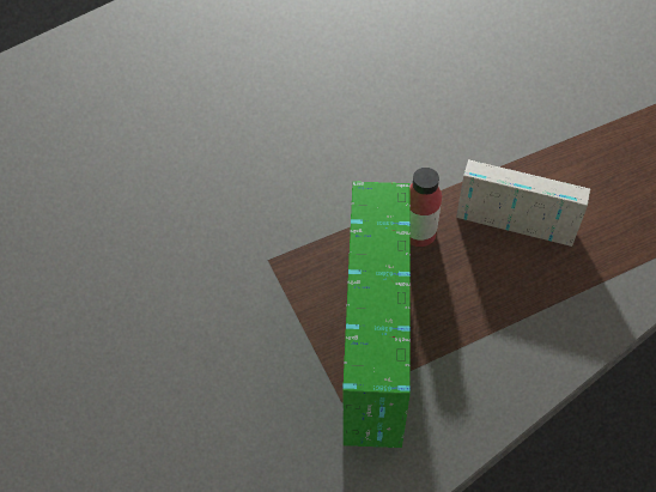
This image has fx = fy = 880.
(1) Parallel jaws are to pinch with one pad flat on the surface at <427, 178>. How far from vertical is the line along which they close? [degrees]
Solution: 0°
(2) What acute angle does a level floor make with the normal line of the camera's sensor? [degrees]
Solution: 57°
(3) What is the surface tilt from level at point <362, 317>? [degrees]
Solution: 0°
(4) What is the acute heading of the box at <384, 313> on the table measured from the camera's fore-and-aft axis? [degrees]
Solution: 4°
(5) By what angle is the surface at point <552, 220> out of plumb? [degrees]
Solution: 0°
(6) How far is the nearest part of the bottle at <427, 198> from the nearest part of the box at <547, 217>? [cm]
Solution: 3.1 cm
